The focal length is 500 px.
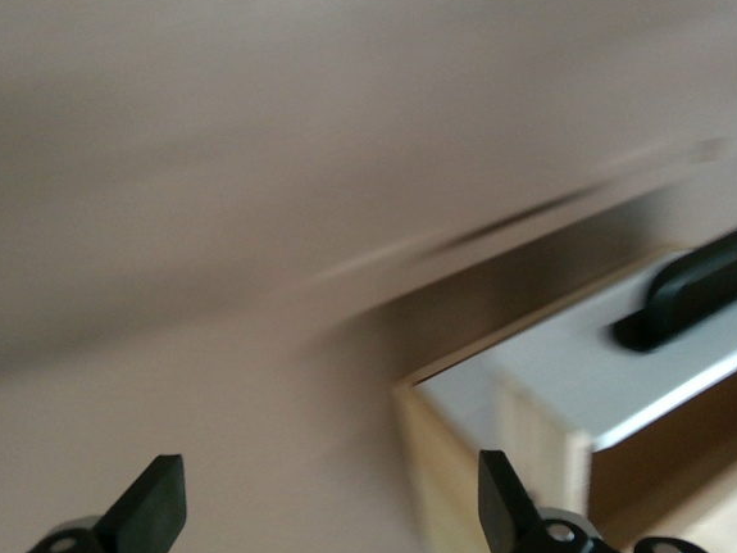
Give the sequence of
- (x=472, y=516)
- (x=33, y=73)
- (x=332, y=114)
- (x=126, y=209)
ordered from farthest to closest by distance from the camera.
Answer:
(x=472, y=516)
(x=332, y=114)
(x=126, y=209)
(x=33, y=73)

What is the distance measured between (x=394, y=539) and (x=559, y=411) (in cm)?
34.6

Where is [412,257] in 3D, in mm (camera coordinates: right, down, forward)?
(33, -15, 377)

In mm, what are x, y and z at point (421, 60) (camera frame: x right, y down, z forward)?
(34, -138, 316)

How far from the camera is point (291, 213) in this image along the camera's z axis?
319 mm

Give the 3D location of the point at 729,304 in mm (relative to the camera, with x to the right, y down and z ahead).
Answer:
(212, 17, 291)

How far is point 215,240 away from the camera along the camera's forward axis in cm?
30.4

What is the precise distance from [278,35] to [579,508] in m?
0.30

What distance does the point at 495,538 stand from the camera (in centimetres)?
13.0

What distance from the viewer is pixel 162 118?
26.3cm

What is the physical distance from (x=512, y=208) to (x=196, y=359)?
266mm

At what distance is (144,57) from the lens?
0.25 m

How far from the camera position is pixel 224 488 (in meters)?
0.39

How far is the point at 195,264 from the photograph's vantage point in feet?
1.00

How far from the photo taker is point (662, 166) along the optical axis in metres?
0.46

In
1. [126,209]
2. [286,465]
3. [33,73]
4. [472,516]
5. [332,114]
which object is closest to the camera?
[33,73]

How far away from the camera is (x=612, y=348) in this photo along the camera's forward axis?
27.8cm

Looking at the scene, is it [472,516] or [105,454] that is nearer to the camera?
[105,454]

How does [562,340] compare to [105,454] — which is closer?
[562,340]

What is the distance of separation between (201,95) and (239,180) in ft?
0.17

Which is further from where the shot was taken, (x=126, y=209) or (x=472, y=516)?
(x=472, y=516)

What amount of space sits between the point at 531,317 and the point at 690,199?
0.710ft

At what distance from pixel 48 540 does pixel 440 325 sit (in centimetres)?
34.2
